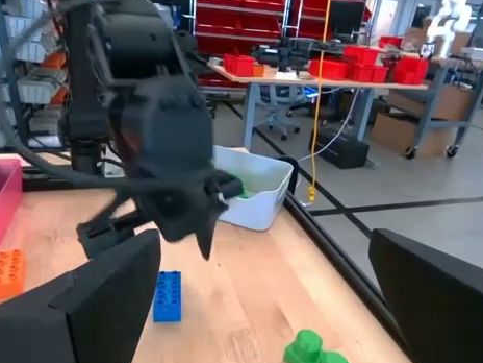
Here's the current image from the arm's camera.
**Question:** From the camera's viewpoint, would 'go right of the orange block at pixel [7, 280]' be a good hint for finding the small blue block at pixel [167, 303]?
**Answer:** yes

**Question:** Moving the center of a region of interest from the green block at pixel [299, 353] over to the small blue block at pixel [167, 303], is the horizontal move to the left or right?
**Answer:** left

**Question:** If something were placed exactly halfway between the orange block at pixel [7, 280] and the green block at pixel [299, 353], would it appear to the right of the orange block at pixel [7, 280]?
**Answer:** yes

